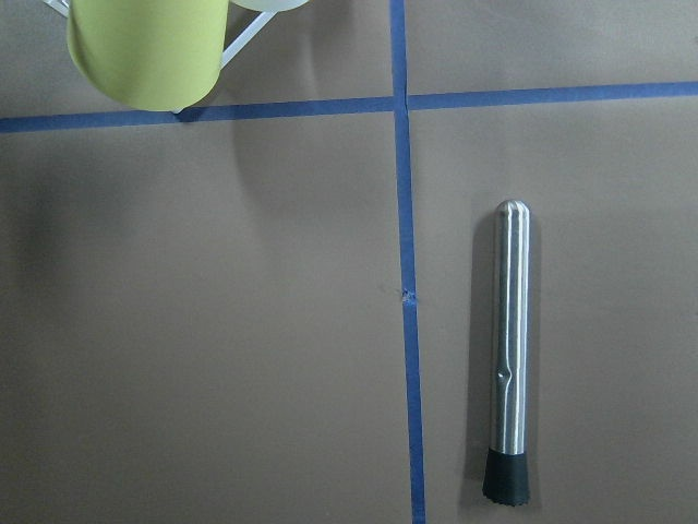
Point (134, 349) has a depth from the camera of thirty-six centimetres.
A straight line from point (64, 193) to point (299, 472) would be twenty-six centimetres long.
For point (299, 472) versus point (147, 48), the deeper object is point (299, 472).
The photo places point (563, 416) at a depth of thirty-seven centimetres.
